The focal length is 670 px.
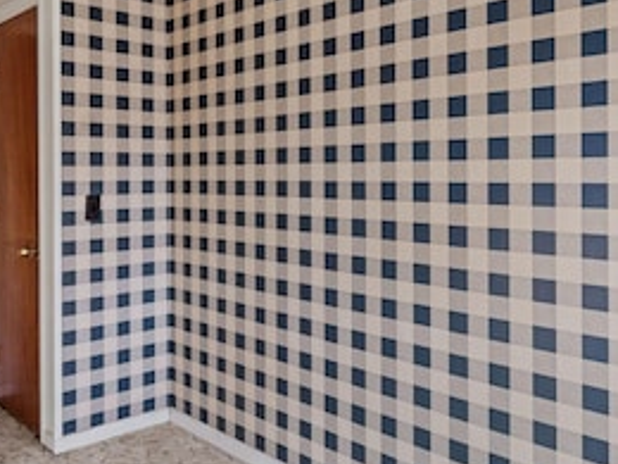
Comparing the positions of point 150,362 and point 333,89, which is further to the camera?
point 150,362

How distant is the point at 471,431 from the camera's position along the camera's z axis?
7.29 ft

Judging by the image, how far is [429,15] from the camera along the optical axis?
223 cm

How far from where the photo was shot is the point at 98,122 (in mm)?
3161

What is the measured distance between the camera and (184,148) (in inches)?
132

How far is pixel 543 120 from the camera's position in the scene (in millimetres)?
1979

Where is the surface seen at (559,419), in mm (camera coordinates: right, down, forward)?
(723, 536, 2010)

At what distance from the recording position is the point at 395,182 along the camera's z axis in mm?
2383

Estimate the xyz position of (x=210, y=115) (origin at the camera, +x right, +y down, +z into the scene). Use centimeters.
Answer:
(-48, -57, 317)

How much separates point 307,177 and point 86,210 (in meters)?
1.14

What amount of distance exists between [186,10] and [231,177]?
36.3 inches

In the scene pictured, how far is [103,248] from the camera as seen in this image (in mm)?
3211

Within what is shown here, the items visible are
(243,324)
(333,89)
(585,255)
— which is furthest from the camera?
(243,324)

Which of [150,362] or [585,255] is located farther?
[150,362]

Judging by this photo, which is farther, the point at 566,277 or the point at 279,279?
the point at 279,279

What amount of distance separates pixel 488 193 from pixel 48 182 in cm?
202

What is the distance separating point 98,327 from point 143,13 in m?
1.58

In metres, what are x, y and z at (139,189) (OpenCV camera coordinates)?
(-0.86, -0.22, 3.33)

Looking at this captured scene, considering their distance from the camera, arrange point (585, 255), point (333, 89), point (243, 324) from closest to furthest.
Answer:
point (585, 255)
point (333, 89)
point (243, 324)

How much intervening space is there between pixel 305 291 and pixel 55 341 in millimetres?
1241

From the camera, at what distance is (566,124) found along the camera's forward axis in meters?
1.93

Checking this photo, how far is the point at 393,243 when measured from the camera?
241 centimetres

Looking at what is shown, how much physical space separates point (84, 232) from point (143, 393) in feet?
2.90
